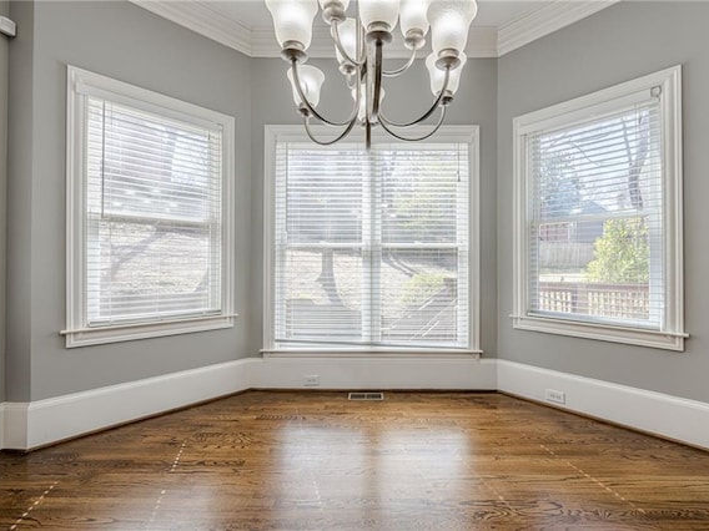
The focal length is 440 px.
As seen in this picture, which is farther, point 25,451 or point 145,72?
point 145,72

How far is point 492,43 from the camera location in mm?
3487

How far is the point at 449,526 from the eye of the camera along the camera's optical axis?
5.77 feet

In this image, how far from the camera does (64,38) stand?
267 cm

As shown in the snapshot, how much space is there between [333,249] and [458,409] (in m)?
1.57

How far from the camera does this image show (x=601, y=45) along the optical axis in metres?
2.93

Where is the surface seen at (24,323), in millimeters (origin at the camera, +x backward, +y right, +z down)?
(-2566, -1887, 333)

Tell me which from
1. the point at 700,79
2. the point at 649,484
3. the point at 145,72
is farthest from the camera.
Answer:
the point at 145,72

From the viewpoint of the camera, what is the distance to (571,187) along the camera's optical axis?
3.08 metres

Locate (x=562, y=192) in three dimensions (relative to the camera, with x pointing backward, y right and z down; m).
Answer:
(-3.14, 1.53, -0.54)

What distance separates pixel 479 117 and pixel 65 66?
9.48 ft

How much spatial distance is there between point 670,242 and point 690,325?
0.51 meters

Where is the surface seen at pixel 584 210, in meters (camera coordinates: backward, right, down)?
(-3.01, 1.63, -0.39)

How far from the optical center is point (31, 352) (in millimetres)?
2575

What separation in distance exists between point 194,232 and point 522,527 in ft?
9.17

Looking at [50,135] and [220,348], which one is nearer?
[50,135]

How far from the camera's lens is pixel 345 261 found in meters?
3.60

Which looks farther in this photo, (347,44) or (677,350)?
(677,350)

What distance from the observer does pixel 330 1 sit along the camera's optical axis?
5.18 feet

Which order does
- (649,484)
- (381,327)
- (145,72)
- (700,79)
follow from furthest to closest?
1. (381,327)
2. (145,72)
3. (700,79)
4. (649,484)

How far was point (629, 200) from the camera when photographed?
2765mm

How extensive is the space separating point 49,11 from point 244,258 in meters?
1.94

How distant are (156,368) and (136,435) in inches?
19.7
